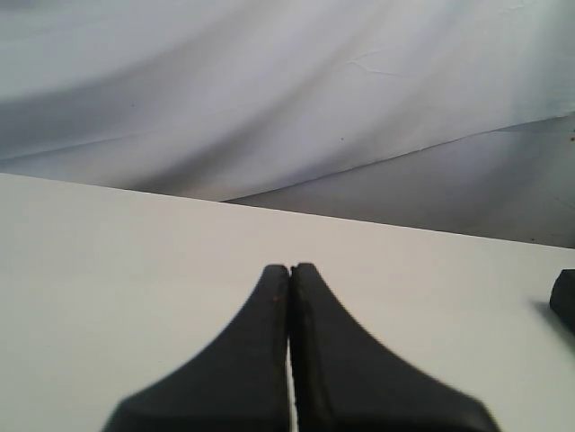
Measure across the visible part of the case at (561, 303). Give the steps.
Actual size ~ 6.3 cm
Edge pixels: (561, 270), (561, 323)
Apparent size = 323 - 270 = 53 px
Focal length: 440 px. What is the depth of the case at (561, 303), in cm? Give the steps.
Depth = focal length * actual size / apparent size = 440 * 6.3 / 53 = 52.3 cm
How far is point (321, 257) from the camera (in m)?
0.577
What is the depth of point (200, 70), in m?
0.821
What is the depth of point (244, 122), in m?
0.862
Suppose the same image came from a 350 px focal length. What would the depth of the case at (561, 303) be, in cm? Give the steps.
Depth = focal length * actual size / apparent size = 350 * 6.3 / 53 = 41.6 cm
